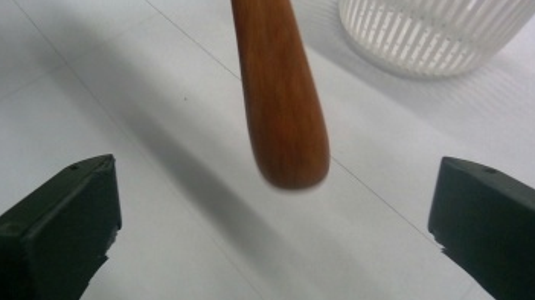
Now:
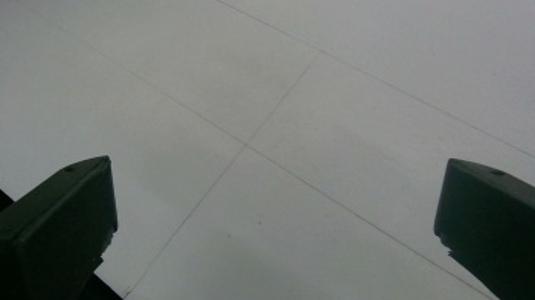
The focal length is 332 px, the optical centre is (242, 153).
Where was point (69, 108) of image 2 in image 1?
[144, 288]
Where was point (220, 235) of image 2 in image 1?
out of view
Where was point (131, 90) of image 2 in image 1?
[222, 280]
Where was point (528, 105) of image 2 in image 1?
out of view
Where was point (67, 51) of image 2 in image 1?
[154, 199]
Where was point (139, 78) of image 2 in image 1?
[234, 263]
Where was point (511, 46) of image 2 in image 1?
out of view
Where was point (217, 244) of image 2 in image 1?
out of view
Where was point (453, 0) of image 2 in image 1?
out of view
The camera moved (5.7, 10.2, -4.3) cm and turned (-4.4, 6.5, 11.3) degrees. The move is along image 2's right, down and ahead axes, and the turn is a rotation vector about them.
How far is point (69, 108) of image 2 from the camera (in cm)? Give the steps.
Match in image 1: (144, 288)
Lens distortion: small
With the camera's turn undone = (144, 288) rotated by (4.4, -6.5, -11.3) degrees = (132, 284)
Disparity in y = 284 - 108 = 176 px
Pixels from centre = 284 - 153 = 131 px
Depth = (focal length × move down - pixels from centre × move ahead) / disparity = (332 × 10.2 - 131 × (-4.3)) / 176 = (3386.4 - (-563.3)) / 176 = 3949.7 / 176 = 22.4 cm
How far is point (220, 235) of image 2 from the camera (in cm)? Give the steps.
Match in image 1: out of view, so can't triangulate
Estimated depth ≈ 18.5 cm
